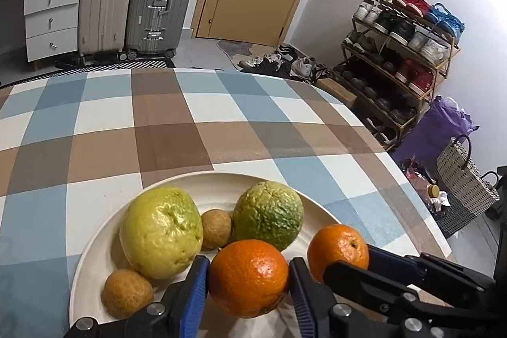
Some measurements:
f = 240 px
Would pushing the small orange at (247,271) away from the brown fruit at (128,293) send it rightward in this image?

yes

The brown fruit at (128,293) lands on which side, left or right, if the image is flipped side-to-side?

right

